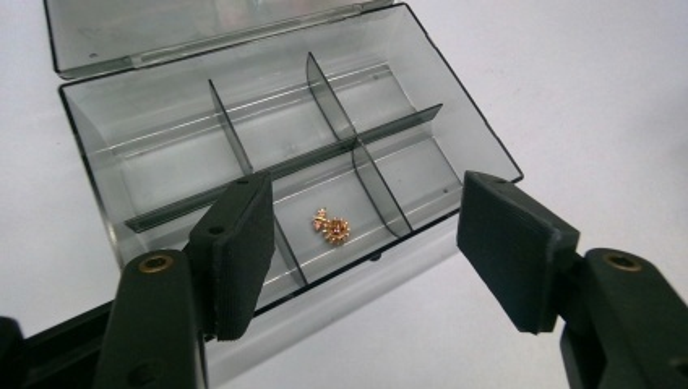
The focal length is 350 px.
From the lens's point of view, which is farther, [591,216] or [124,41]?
[591,216]

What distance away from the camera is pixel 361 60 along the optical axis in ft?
0.773

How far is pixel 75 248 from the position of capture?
6.55 inches

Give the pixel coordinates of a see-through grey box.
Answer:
(268, 153)

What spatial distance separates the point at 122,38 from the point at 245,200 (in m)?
0.149

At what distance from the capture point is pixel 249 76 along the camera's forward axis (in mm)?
205

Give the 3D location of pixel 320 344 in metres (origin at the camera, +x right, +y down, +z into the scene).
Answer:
(-0.011, 0.075, 0.173)

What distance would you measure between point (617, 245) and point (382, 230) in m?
0.161

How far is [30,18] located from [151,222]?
0.497 feet

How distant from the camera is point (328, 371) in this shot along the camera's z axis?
170 millimetres

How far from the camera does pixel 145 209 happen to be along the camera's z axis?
177mm

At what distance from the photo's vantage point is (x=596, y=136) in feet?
0.853

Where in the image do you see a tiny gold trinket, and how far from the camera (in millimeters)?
(330, 226), 191 millimeters

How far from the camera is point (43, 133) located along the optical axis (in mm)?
182

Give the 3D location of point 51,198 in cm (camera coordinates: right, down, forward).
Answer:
(-14.4, 0.2, 17.2)

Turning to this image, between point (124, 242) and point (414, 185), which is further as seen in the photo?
point (414, 185)

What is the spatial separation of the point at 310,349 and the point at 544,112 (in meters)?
0.229

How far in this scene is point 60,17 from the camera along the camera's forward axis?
0.590 ft
